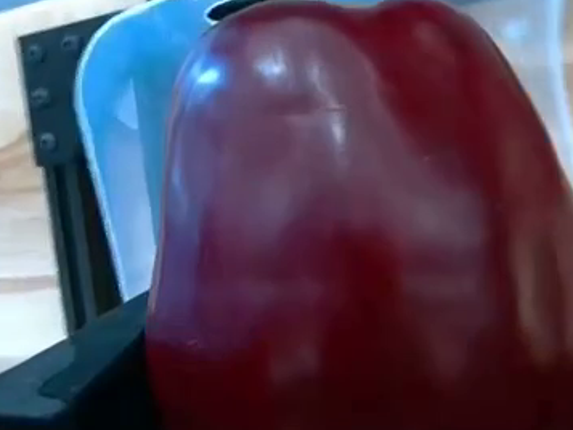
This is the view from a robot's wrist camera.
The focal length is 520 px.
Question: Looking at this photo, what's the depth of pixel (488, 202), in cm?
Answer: The depth is 6.6 centimeters.

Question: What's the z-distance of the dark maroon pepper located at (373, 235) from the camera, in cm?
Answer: 6.6 centimeters from the camera.

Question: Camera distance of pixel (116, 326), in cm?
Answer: Pixel (116, 326) sits about 8.1 centimeters away.

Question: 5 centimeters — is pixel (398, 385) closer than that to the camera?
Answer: no

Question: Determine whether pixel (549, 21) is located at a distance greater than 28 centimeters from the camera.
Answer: no

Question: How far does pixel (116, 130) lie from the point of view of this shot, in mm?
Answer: Pixel (116, 130) sits about 231 millimeters away.

